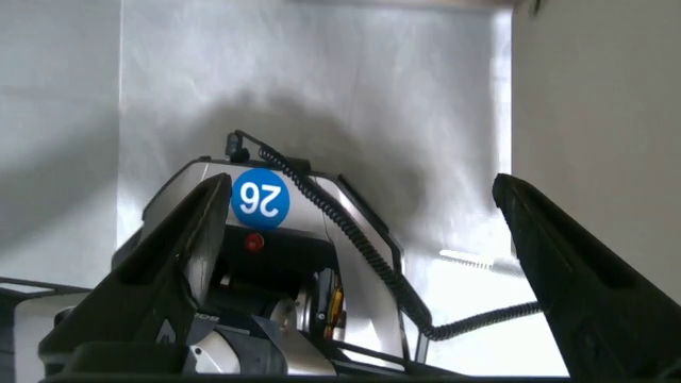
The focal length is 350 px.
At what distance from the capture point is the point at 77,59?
27.58 inches

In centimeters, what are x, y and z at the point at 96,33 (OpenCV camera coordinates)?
(-51.8, -33.6, 73.1)

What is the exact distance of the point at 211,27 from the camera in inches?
29.66

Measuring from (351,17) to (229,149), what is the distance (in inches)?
14.85

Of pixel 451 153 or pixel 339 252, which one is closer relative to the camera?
pixel 339 252

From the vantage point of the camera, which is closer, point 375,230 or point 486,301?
point 375,230

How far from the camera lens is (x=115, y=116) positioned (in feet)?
2.674

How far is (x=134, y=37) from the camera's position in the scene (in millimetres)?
785

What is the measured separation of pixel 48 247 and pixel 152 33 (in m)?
0.514

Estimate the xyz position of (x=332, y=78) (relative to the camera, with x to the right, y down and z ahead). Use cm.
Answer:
(-1.3, -23.8, 73.0)

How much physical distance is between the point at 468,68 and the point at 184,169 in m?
0.562

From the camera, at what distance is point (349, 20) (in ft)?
2.316

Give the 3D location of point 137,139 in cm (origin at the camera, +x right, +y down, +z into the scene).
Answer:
(-48.4, -12.2, 82.8)

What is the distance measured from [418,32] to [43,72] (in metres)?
0.722

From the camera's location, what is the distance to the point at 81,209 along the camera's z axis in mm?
776

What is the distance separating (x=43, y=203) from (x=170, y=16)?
0.476m

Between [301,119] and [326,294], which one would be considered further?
[301,119]

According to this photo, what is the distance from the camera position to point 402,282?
517 mm

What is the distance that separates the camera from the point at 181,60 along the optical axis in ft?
2.545

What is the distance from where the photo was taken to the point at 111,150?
0.824 metres

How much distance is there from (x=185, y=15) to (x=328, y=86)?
35.8 centimetres
